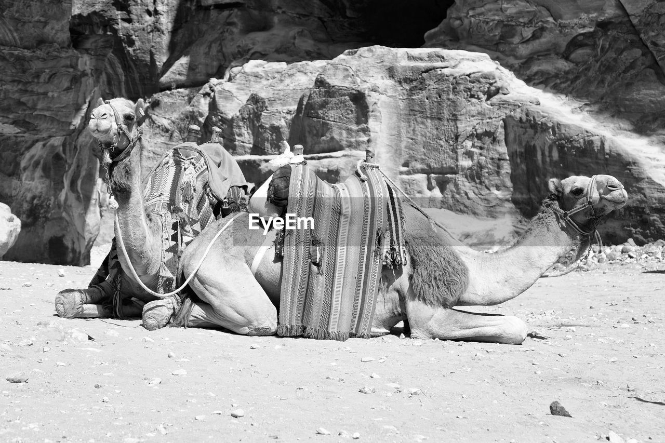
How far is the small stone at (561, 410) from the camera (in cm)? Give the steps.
Endpoints: (553, 401), (570, 417)
True size ≈ 10.3 cm
Size in the image = sqrt((570 - 553)^2 + (417 - 401)^2) = 23 px
Focal length ≈ 780 px
Depth = focal length * true size / size in the image = 780 * 10.3 / 23 = 349.3 cm
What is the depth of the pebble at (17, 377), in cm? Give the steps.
Endpoints: (6, 379), (28, 377)
True size ≈ 10.3 cm
Size in the image = sqrt((28 - 6)^2 + (379 - 377)^2) = 22 px
Depth = focal length * true size / size in the image = 780 * 10.3 / 22 = 365.2 cm
